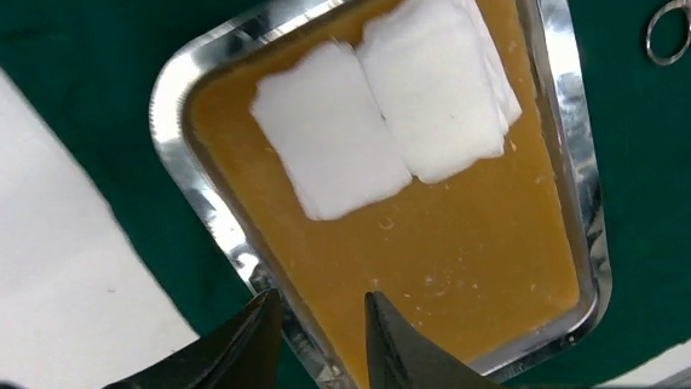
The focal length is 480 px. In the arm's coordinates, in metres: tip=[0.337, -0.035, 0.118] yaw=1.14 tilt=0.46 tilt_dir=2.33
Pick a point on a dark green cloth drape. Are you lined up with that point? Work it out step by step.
Dark green cloth drape: at (82, 27)
Spot straight below the gripper: (298, 199)
Gap right in the picture: about -0.083 m
Gap up in the picture: about 0.077 m
Picture right, in the arm's axes = (cos(yaw), sin(yaw)) = (cos(1.14), sin(1.14)) = (0.418, 0.909)
Picture up, in the arm's axes = (-sin(yaw), cos(yaw)) = (-0.909, 0.418)
Move = gap right * picture right + gap up * picture up = -0.083 * (0.418, 0.909) + 0.077 * (-0.909, 0.418) = (-0.105, -0.043) m
Goal = tip + move = (0.337, -0.035) + (-0.105, -0.043) = (0.232, -0.078) m
Distance to move = sqrt((-0.105)^2 + (-0.043)^2) = 0.113 m
Lined up (within 0.02 m)? 0.113 >= 0.02, so no
